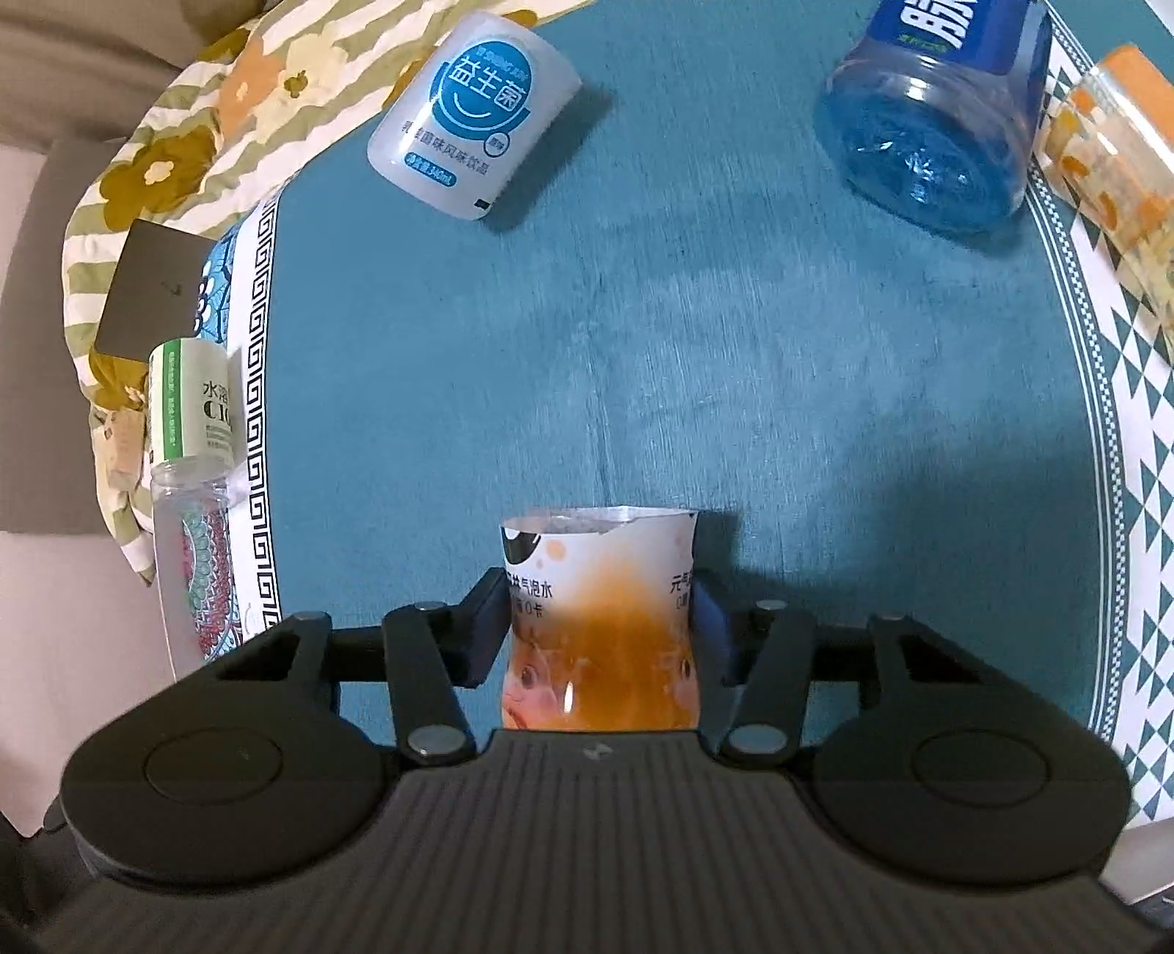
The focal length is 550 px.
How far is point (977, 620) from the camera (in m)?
0.133
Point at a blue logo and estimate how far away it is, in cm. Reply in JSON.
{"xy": [478, 91], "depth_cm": 16.2}
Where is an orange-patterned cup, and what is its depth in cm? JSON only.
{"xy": [601, 657], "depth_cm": 11.6}
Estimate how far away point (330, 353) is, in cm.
26.7
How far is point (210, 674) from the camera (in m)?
0.061
